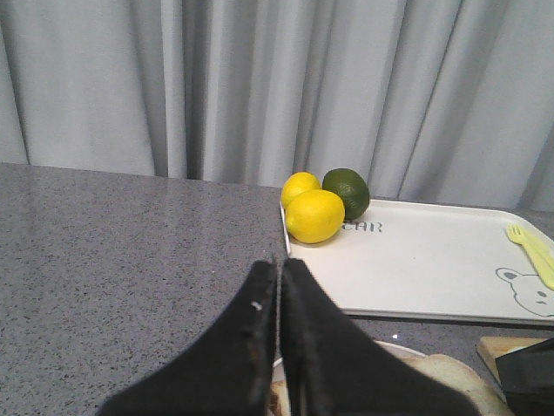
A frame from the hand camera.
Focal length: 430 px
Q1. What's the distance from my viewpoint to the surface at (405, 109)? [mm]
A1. roughly 660 mm

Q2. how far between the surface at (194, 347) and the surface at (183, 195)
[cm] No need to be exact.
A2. roughly 57 cm

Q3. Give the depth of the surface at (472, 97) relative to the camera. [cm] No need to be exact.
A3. roughly 70 cm

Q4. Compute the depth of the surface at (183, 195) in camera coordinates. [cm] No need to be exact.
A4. roughly 63 cm

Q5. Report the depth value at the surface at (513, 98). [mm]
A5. roughly 689 mm

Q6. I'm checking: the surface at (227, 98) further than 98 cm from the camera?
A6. no

